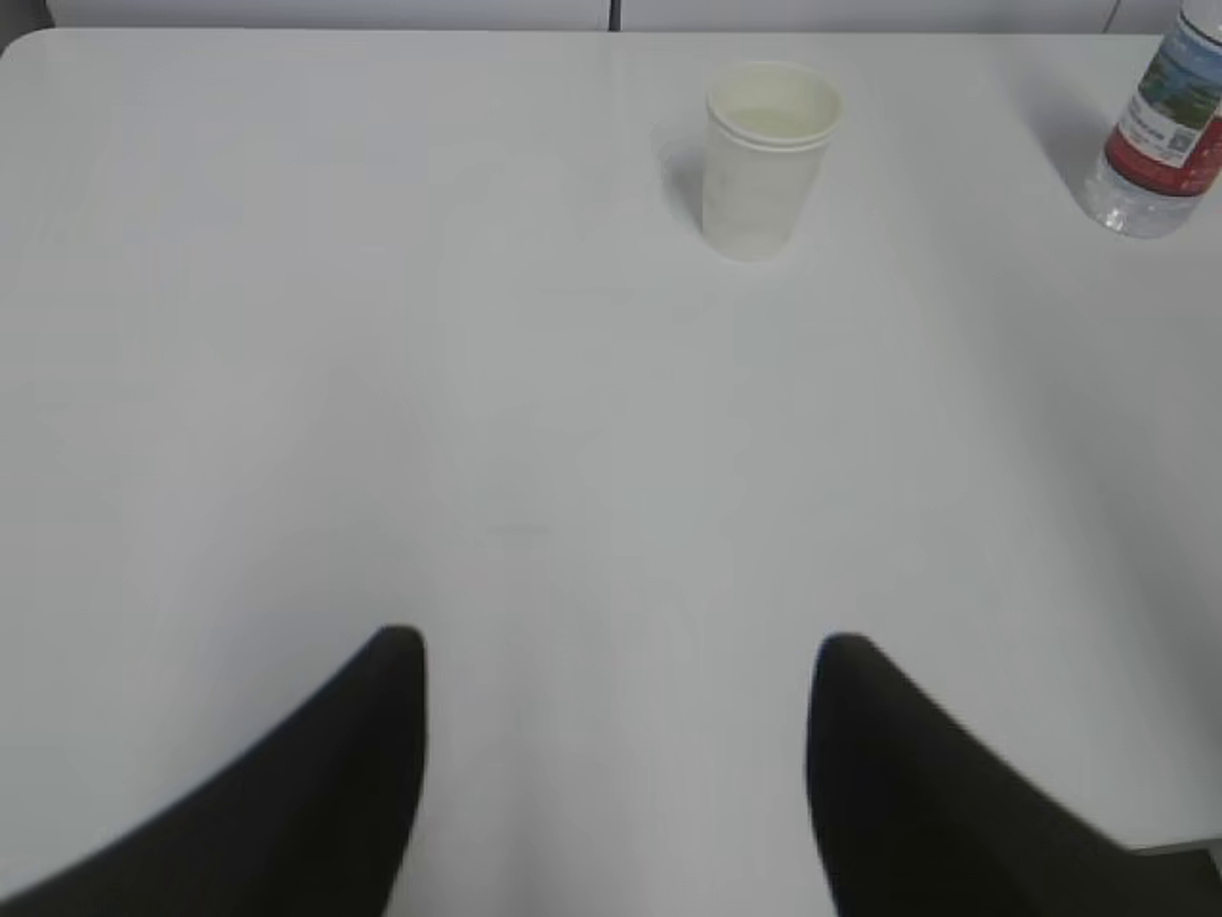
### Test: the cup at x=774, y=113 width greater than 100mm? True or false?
false

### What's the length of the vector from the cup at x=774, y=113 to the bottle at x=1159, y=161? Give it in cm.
21.5cm

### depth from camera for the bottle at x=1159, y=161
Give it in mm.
523mm

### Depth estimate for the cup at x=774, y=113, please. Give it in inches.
20.3in

